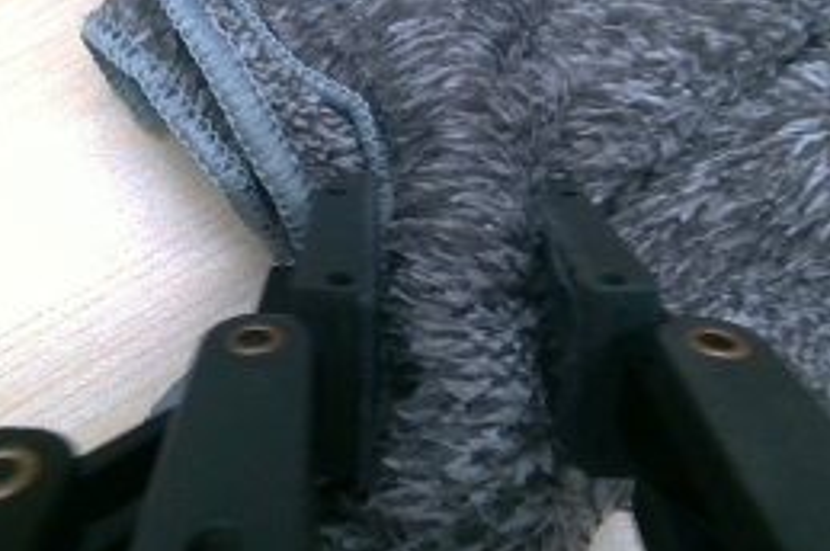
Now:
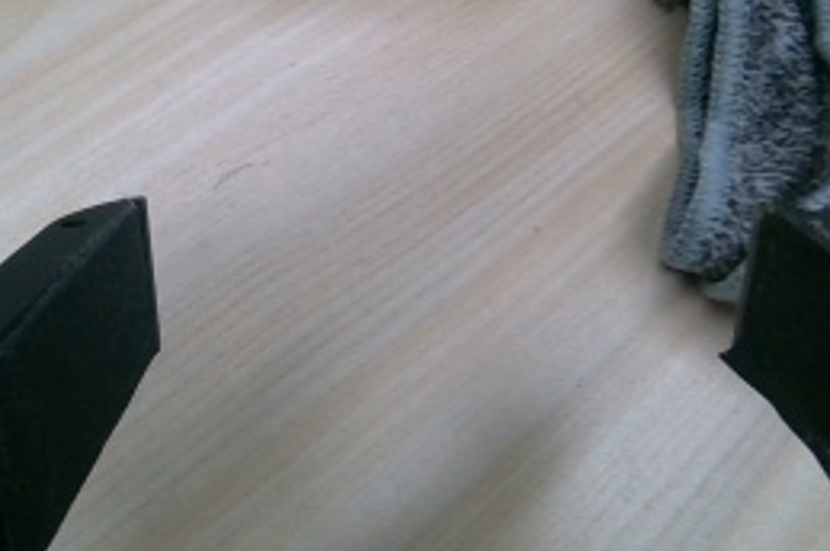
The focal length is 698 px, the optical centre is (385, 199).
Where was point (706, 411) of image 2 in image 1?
out of view
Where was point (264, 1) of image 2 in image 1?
out of view
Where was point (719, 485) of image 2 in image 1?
out of view
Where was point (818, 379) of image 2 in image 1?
on the gripper
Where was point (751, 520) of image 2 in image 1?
out of view
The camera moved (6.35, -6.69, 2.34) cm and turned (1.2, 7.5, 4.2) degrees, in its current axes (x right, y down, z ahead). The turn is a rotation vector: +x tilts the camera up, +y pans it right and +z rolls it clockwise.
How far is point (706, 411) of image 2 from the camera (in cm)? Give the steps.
Same point in image 1: out of view, so can't triangulate
Depth ~ 13.2 cm
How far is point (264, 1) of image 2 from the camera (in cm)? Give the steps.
Same point in image 1: out of view, so can't triangulate
Depth ~ 16.0 cm
